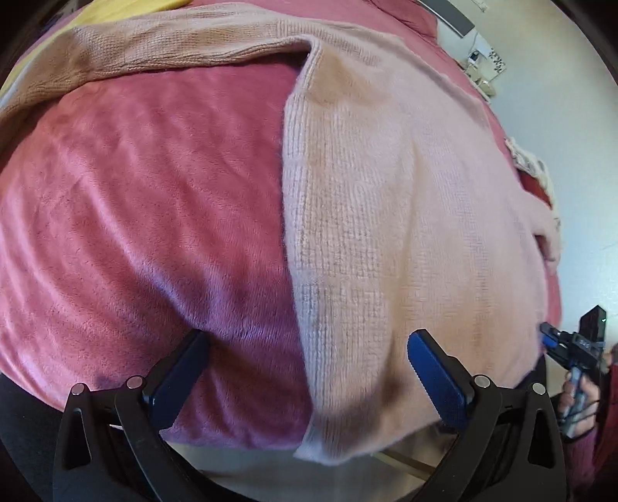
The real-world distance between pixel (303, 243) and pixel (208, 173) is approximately 65 mm.
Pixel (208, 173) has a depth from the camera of 113 mm.
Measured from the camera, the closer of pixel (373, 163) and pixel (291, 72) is pixel (373, 163).
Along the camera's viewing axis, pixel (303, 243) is 107 mm out.
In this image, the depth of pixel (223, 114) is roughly 125 mm.
